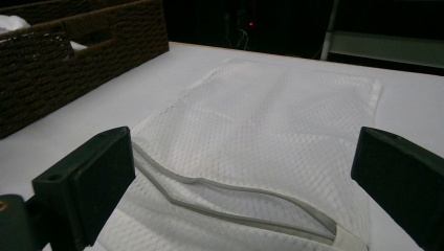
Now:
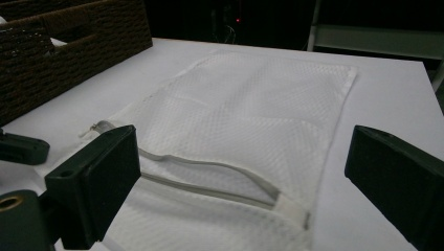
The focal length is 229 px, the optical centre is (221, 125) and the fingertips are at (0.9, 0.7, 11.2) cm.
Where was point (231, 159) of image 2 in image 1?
[274, 184]
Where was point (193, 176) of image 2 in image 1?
[234, 204]
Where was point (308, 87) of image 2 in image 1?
[333, 100]
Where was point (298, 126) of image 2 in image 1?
[337, 144]
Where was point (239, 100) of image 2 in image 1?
[263, 114]
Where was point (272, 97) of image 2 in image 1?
[297, 111]
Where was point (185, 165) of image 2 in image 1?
[222, 191]
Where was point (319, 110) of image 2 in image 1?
[353, 126]
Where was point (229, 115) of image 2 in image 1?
[258, 131]
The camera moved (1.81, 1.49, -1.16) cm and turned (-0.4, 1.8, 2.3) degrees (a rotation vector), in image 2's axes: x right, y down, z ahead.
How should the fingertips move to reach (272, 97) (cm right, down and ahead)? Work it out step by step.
Same point in image 1: (297, 111)
Lens distortion: small
With the camera's turn undone = (297, 111) rotated by (0.4, -1.8, -2.3) degrees = (288, 107)
Shift in x = 288 - 272 = 16 px
Pixels from centre = 288 - 221 = 67 px
Depth = (focal length · move right - pixels from centre · move ahead) / shift = (229 · 1.81 - 67 · (-1.16)) / 16 = (414.49 - (-77.72)) / 16 = 492.21 / 16 = 30.8 cm
Right of the camera = (x - centre x) · depth / focal length = (272 - 221) · 30.8 / 229 = 6.9 cm
Down from the camera = (y - centre y) · depth / focal length = (97 - 125) · 30.8 / 229 = -3.8 cm
From the fingertips = (right, down, depth) - fingertips = (6.9, -3.8, 30.8) - (0.9, 0.7, 11.2) = (6.0, -4.5, 19.6) cm
Is that point where the fingertips would close? no
